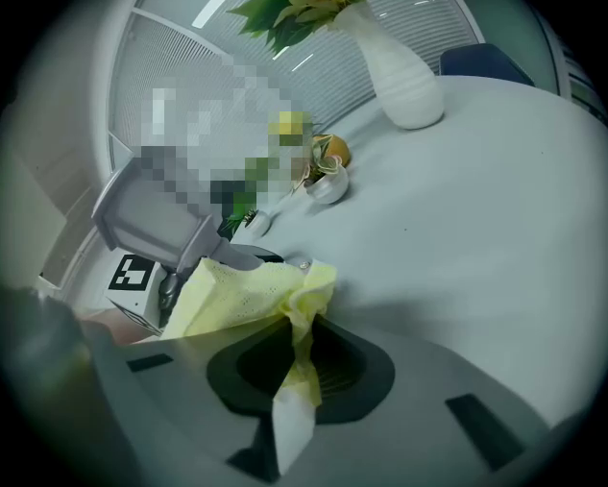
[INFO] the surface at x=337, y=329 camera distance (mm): 76
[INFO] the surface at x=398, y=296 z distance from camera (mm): 86
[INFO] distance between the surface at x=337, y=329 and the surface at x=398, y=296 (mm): 48
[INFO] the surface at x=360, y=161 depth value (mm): 217
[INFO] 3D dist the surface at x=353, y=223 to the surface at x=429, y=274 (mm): 91
